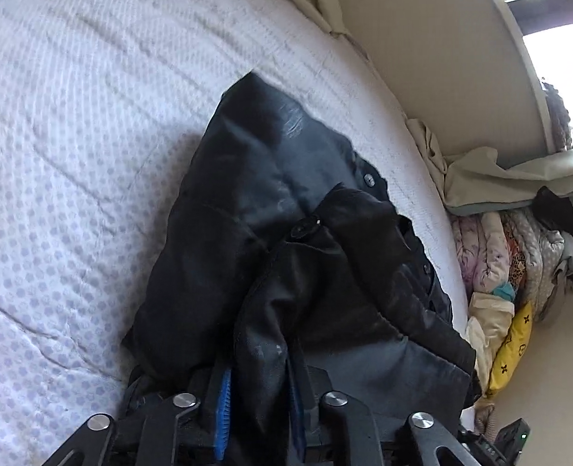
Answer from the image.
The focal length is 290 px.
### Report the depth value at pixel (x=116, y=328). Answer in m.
0.107 m

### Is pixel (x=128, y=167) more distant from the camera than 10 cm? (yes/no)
yes

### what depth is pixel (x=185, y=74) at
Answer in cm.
19.6 cm

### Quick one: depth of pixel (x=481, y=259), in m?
0.722 m

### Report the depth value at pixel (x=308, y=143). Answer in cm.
16.3 cm

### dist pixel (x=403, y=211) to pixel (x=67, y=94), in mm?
475 mm

